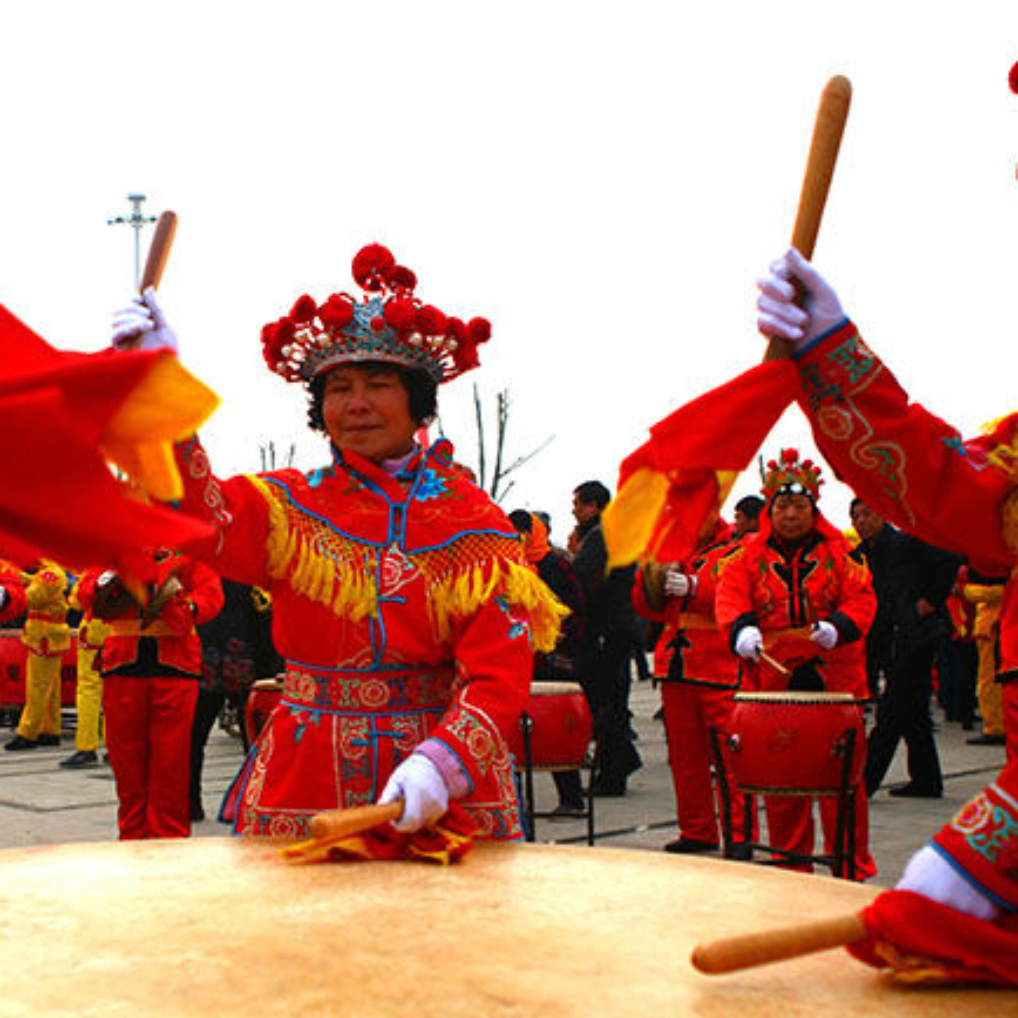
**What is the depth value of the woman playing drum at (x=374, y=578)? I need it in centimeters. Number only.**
256

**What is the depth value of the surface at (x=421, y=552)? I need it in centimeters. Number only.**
257

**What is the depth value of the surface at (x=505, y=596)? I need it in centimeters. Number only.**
254

